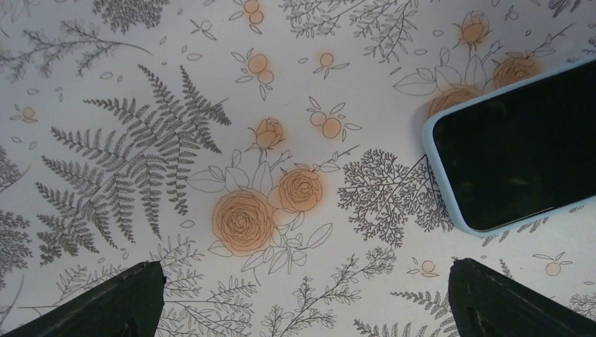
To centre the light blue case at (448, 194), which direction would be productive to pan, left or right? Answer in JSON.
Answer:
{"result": "right"}
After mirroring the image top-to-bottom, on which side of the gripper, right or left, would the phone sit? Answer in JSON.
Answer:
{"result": "right"}
